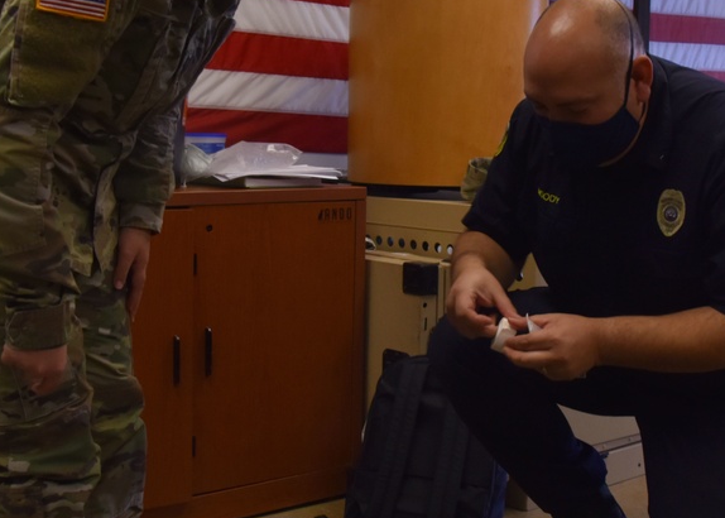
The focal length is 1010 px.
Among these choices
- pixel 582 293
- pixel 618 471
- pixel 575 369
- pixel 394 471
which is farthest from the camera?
pixel 618 471

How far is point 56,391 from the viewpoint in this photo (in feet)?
3.93

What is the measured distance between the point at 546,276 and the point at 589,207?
6.9 inches

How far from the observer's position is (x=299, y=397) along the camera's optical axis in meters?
2.18

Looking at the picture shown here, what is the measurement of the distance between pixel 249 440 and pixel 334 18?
1.24 meters

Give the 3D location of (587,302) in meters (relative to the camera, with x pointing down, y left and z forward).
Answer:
(0.07, -0.37, 1.64)

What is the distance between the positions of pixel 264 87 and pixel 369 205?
1.47 feet

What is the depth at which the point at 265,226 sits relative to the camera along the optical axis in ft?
6.89

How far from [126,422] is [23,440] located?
0.23 meters

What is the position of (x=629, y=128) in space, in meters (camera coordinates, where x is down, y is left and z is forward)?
(-0.19, -0.39, 1.46)

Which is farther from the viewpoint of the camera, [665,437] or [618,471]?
[618,471]

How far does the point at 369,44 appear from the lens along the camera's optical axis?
248 cm

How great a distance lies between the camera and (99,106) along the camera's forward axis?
121 centimetres

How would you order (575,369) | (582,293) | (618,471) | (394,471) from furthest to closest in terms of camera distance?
1. (618,471)
2. (394,471)
3. (582,293)
4. (575,369)

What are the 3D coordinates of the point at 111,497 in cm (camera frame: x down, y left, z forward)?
(33, 35, 141)

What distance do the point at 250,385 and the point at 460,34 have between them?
38.7 inches

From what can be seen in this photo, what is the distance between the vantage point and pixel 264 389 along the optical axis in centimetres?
212

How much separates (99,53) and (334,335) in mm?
1229

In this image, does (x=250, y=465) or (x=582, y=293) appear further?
(x=250, y=465)

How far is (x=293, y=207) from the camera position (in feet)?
7.02

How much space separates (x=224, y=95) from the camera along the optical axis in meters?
2.57

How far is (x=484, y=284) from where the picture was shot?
1.56 metres
